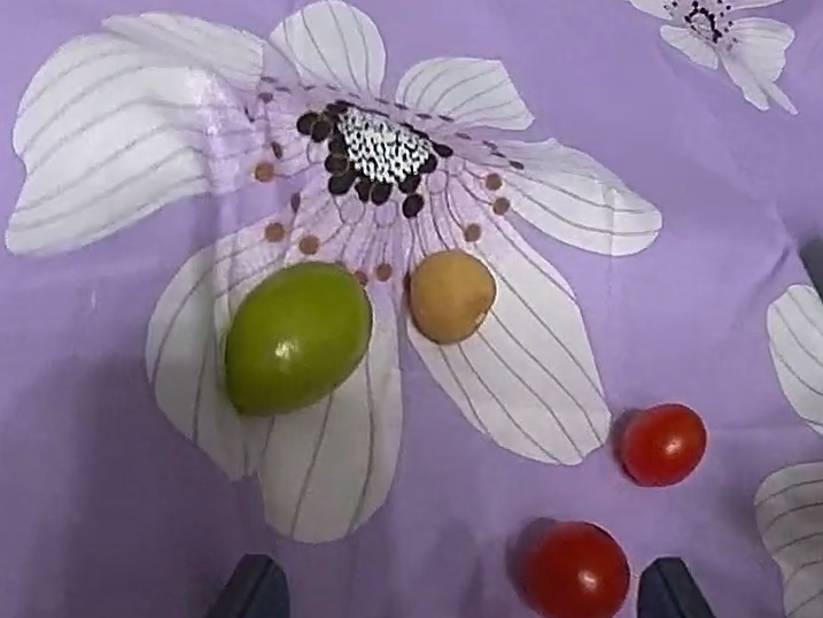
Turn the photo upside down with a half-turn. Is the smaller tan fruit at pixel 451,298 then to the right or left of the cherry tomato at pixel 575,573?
right
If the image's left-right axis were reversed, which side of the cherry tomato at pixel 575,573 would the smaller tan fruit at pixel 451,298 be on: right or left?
right
